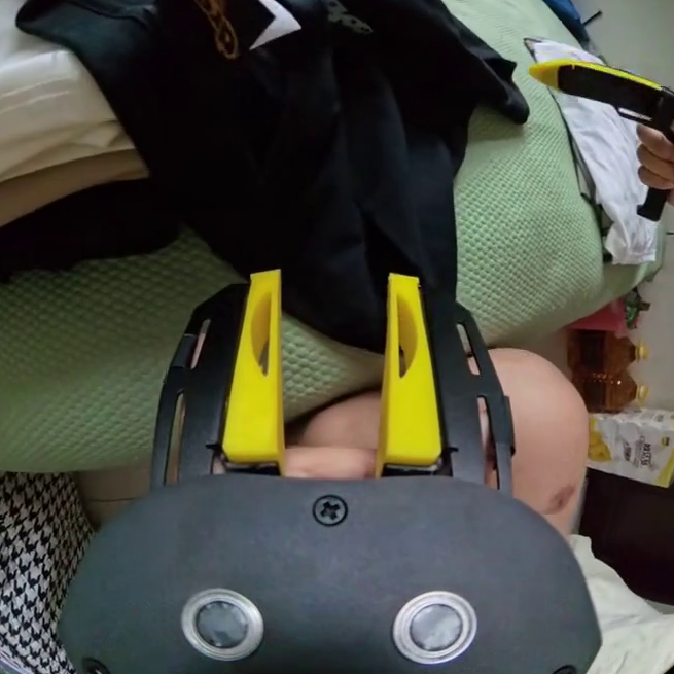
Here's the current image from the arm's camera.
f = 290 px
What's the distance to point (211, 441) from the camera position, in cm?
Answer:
Approximately 6.8 centimetres.
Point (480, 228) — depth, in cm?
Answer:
I'd say 21.7 centimetres.
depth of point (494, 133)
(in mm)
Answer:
Roughly 224 millimetres from the viewpoint.
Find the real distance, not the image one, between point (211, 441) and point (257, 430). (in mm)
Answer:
About 12 millimetres.
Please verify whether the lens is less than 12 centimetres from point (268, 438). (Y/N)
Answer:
Y.
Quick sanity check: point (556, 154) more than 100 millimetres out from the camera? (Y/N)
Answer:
Y.
